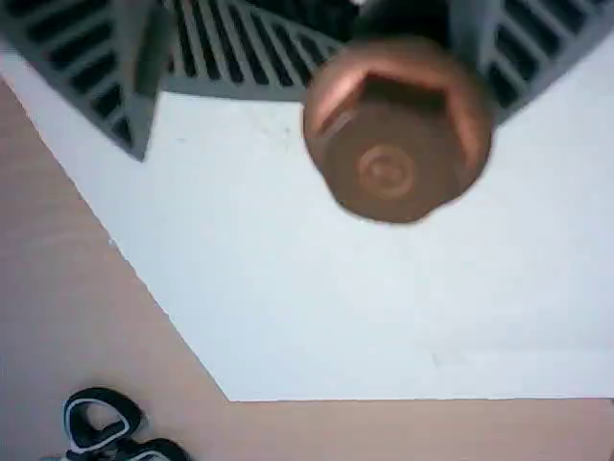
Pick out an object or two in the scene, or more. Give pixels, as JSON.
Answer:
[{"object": "scissors", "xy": [101, 426]}]

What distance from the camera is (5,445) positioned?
0.722ft

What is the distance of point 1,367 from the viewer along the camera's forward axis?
22.5cm
